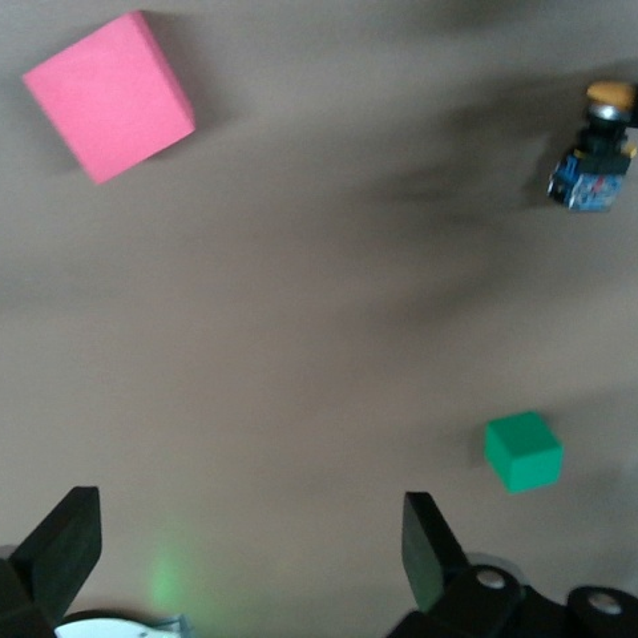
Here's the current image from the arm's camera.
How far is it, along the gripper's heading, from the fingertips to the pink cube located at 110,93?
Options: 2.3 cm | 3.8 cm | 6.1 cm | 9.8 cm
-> 9.8 cm
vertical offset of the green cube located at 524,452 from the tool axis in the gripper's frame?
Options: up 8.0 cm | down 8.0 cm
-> down 8.0 cm
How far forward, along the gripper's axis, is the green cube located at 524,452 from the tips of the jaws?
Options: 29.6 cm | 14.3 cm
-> 29.6 cm
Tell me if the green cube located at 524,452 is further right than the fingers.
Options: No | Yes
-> Yes
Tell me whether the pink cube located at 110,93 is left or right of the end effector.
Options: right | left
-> left
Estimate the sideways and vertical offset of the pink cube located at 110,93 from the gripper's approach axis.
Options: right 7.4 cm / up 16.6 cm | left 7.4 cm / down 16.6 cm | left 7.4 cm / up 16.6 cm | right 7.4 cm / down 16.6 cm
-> left 7.4 cm / up 16.6 cm
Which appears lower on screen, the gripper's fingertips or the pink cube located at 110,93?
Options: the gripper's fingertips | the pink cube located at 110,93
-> the gripper's fingertips
